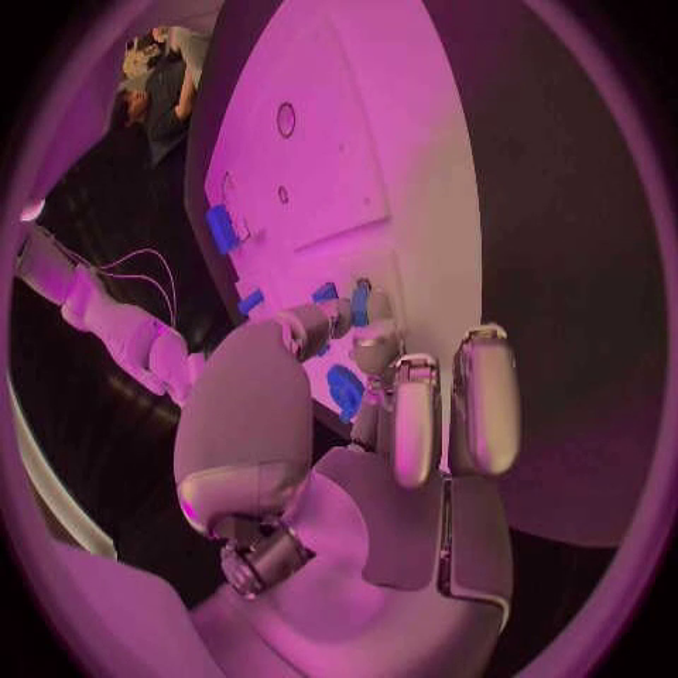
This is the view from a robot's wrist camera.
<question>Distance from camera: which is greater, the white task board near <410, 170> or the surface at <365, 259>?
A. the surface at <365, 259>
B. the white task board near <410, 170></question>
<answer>A.</answer>
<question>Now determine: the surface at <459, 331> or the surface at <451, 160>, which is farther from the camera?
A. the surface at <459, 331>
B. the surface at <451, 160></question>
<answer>A.</answer>
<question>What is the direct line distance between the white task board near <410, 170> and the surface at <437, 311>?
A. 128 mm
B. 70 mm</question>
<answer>B.</answer>
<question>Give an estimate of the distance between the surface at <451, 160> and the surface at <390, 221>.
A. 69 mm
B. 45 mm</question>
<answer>B.</answer>
